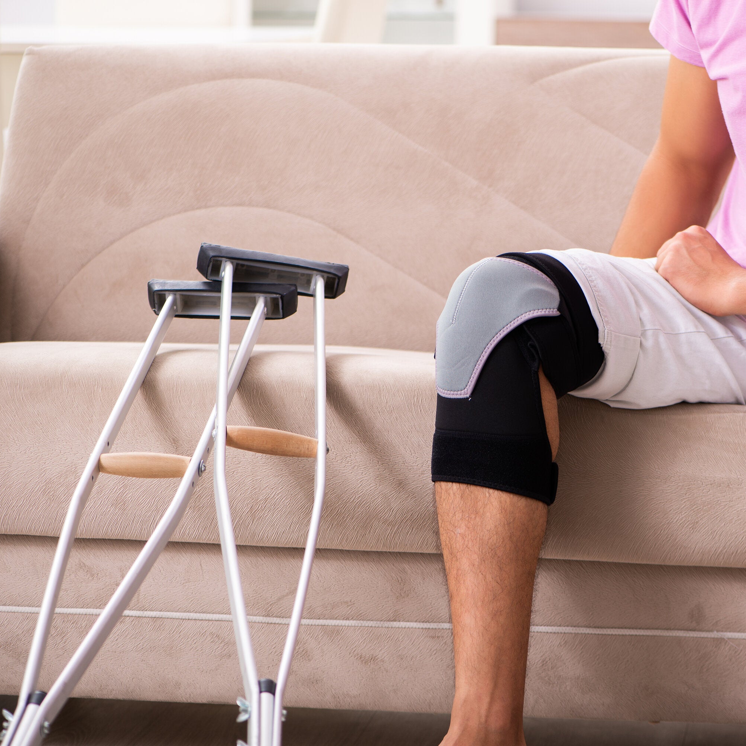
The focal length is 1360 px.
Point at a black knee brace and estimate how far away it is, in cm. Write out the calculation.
Location: (514, 398)
Edge pixels: (472, 483), (577, 282)
Apparent size = √((577 - 472)² + (483 - 282)²) = 227 px
True size ≈ 22.6 cm
Depth = focal length · true size / apparent size = 1360 · 22.6 / 227 = 135.4 cm
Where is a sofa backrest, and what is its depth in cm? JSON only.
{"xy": [306, 173], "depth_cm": 209.7}
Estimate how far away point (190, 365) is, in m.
1.55
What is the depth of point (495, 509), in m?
1.34
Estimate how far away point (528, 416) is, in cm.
134.6
